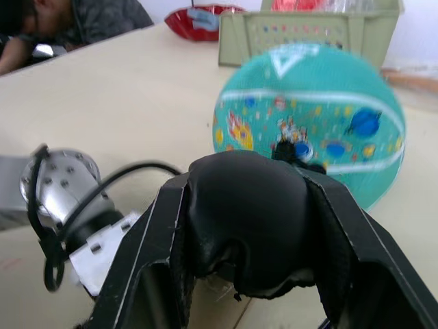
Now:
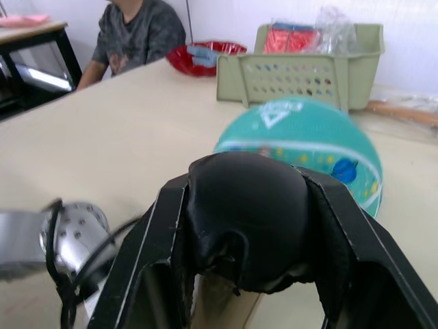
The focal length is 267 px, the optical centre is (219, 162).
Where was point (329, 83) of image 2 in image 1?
[341, 47]
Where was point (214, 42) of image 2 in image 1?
[216, 6]
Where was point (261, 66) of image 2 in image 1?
[267, 26]
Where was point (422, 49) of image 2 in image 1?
out of view
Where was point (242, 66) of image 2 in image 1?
[247, 26]
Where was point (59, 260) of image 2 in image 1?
[43, 209]
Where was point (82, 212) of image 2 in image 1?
[70, 161]
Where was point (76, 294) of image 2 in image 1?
[62, 249]
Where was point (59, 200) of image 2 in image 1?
[45, 146]
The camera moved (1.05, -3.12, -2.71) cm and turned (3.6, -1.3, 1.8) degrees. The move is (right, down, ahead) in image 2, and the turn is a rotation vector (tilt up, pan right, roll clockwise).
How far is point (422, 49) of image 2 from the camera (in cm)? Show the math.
In image 1: out of view, so can't triangulate
Depth by eye ≈ 57.1 cm
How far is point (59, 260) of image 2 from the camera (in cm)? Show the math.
In image 1: (43, 209)
Lens distortion: small
Corrected for the turn = (43, 209) rotated by (-3.6, 1.3, -1.8) degrees = (51, 231)
Parallax in y = 231 - 260 = -29 px
Pixels from centre = 231 - 162 = 69 px
Depth = (focal length × move down - pixels from centre × move ahead) / parallax = (267 × (-3.12) - 69 × (-2.71)) / (-29) = (-833.04 - (-186.99)) / (-29) = -646.05 / (-29) = 22.3 cm
